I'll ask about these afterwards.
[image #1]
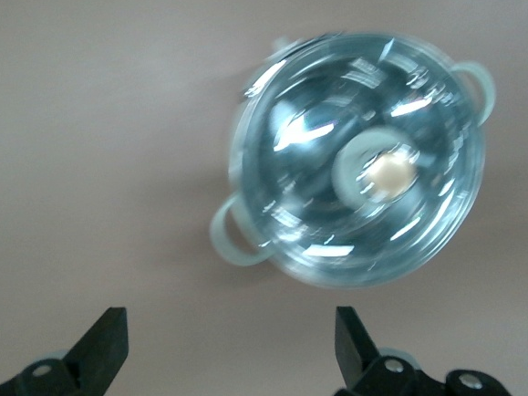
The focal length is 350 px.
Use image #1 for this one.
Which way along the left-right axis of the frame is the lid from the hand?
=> right
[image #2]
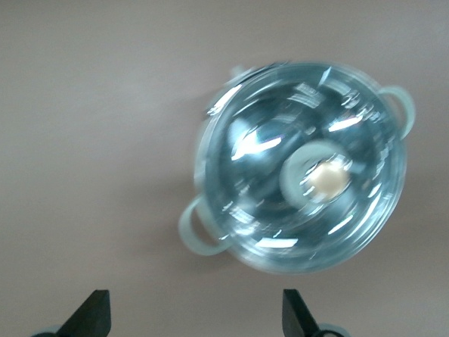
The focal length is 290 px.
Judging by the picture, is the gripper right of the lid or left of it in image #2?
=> left
